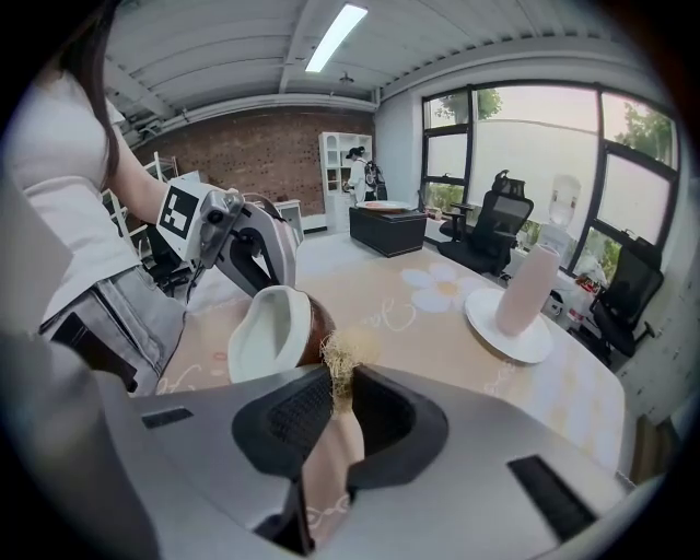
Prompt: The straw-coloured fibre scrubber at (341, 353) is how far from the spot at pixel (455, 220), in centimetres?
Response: ~176.4 centimetres

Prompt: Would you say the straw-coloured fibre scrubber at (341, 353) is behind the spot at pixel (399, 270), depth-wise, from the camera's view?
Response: no

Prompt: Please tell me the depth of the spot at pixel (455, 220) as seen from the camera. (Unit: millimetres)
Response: ~1358 millimetres

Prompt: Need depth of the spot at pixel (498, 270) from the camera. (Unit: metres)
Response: ~1.046 metres

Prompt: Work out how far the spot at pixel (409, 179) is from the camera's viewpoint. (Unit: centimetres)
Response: ~249.6 centimetres

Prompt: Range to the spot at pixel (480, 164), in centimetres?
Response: ~157.9 centimetres

